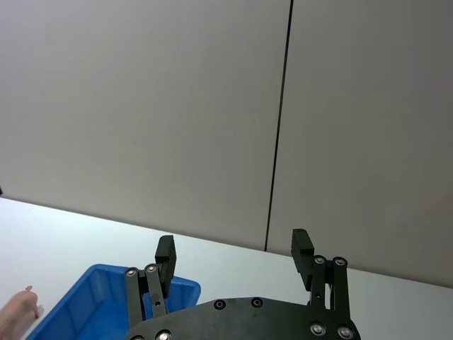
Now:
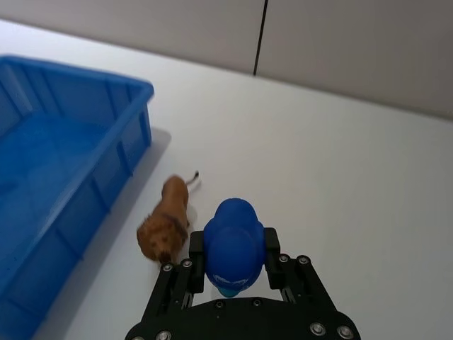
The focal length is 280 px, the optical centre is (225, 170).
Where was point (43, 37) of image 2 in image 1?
[104, 225]
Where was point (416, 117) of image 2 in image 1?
[398, 283]
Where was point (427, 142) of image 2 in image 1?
[411, 307]
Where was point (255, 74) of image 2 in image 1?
[266, 251]
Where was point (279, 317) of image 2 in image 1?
on the gripper
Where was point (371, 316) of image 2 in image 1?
out of view
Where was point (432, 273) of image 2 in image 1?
out of view
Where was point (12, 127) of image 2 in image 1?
[89, 317]
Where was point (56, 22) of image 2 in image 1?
[114, 213]
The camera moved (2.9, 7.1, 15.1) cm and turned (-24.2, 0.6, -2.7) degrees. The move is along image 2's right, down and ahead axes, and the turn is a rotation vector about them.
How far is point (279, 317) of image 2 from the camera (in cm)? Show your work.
Same point in image 1: it moves with the camera, so can't triangulate
Estimated depth ≈ 10.4 cm
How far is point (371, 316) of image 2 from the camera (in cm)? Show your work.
Same point in image 1: out of view, so can't triangulate
Estimated depth ≈ 21.9 cm
